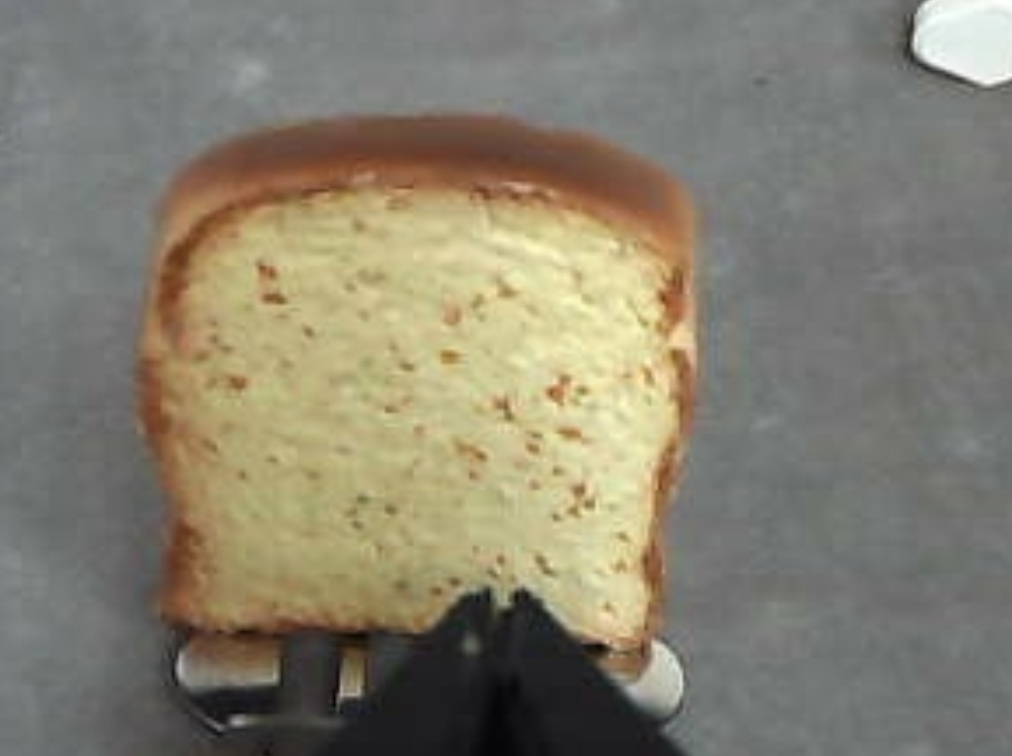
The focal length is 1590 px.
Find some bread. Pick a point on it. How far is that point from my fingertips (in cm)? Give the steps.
Where the fingertips would meet: at (494, 644), depth ≈ 13.3 cm
Bread: at (418, 323), depth ≈ 29.5 cm
Ahead = object depth − fingertip depth = 29.5 − 13.3 = 16.2 cm
Right of the fingertips ≈ -1.4 cm
Down from the fingertips ≈ -2.7 cm
Straight-line distance = √(ahead² + right² + down²) = √(16.2² + (-1.4)² + (-2.7)²) = 16.5 cm
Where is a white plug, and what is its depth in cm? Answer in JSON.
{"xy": [978, 26], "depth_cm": 49.7}
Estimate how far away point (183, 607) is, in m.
0.357
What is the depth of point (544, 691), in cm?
11.0
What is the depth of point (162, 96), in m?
0.477
